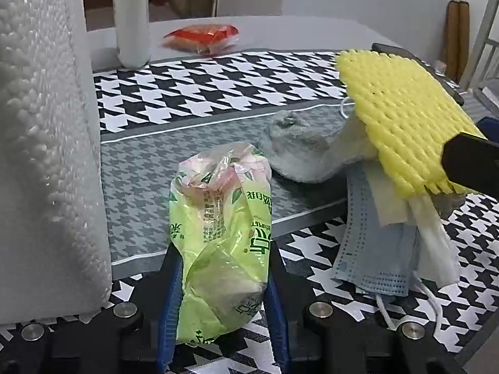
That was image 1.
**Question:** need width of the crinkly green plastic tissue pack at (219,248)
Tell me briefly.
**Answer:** Best guess: 1.4 inches.

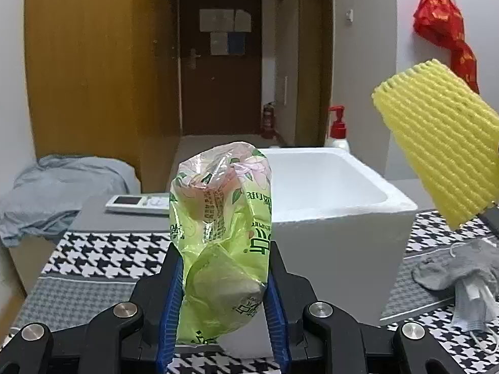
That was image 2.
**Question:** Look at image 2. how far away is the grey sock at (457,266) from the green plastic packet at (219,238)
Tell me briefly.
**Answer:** Straight line: 14.5 inches.

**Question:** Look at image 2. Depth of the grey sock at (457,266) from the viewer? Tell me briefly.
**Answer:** Looks like 11.8 inches.

